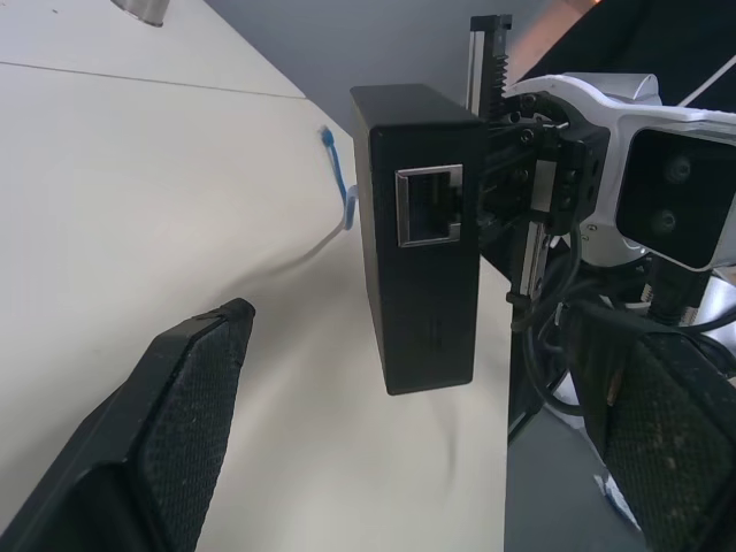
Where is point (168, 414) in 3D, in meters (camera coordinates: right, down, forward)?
(-0.028, 0.019, 0.062)

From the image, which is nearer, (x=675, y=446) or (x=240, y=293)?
(x=675, y=446)

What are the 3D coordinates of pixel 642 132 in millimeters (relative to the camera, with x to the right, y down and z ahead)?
(91, -48, 148)

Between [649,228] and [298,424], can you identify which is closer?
[649,228]

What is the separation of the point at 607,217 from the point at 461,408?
0.186 metres

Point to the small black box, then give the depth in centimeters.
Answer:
(419, 243), 10.6 centimeters

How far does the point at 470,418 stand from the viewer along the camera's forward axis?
0.314 meters

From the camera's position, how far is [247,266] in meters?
0.278

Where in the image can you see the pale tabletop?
[128,196]

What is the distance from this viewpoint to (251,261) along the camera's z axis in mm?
283

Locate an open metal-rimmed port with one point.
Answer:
[429, 207]

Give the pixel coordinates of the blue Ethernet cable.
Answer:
[337, 184]

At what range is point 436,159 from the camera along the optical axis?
9.7 centimetres

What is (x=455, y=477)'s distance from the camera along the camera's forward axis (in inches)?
10.23

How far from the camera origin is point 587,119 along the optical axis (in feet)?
0.541

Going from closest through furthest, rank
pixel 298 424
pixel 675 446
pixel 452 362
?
pixel 675 446 → pixel 452 362 → pixel 298 424

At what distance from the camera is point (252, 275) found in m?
0.275

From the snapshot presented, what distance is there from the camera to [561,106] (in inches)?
6.57

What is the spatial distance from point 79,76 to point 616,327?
0.366m

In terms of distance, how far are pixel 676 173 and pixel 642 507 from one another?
11.3cm

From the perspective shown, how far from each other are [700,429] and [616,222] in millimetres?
124
